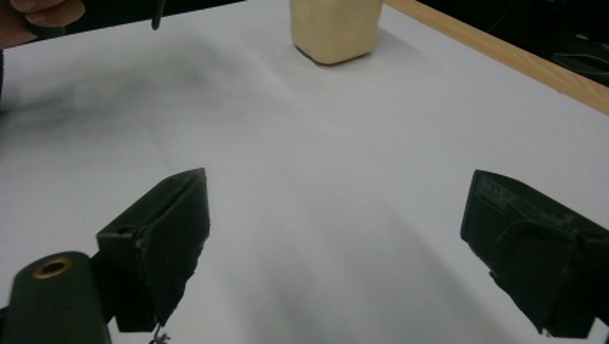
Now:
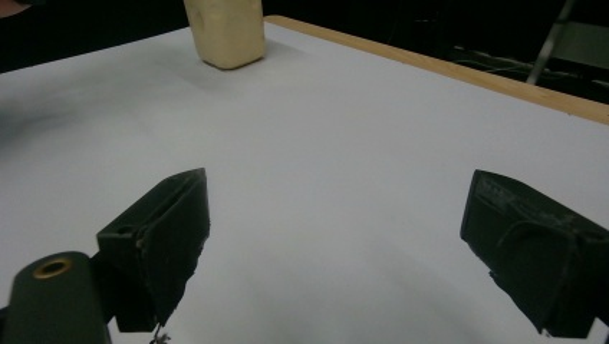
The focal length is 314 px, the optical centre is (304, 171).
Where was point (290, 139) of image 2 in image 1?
[403, 196]
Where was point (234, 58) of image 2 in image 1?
[336, 52]
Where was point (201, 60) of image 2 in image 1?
[294, 47]
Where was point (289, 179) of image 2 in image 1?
[400, 268]
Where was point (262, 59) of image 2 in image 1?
[367, 55]
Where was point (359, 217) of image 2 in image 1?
out of view
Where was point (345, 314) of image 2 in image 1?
out of view
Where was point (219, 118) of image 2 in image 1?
[311, 140]
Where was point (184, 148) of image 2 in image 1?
[266, 180]
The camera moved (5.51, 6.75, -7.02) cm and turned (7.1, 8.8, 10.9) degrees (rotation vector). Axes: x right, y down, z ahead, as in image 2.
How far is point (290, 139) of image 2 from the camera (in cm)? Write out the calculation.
Same point in image 1: (403, 196)
Lens distortion: small
Corrected for the turn = (403, 196) rotated by (-7.1, -8.8, -10.9) degrees = (360, 220)
Parallax in y = 220 - 139 = 81 px
Pixels from centre = 220 - 171 = 49 px
Depth = (focal length × move down - pixels from centre × move ahead) / parallax = (314 × 6.75 - 49 × (-7.02)) / 81 = (2119.5 - (-343.98)) / 81 = 2463.48 / 81 = 30.4 cm
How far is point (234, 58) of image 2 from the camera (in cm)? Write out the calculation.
Same point in image 1: (336, 52)
Lens distortion: small
Corrected for the turn = (336, 52) rotated by (-7.1, -8.8, -10.9) degrees = (269, 95)
Parallax in y = 95 - 58 = 37 px
Pixels from centre = 95 - 171 = -76 px
Depth = (focal length × move down - pixels from centre × move ahead) / parallax = (314 × 6.75 - (-76) × (-7.02)) / 37 = (2119.5 - 533.52) / 37 = 1585.98 / 37 = 42.9 cm
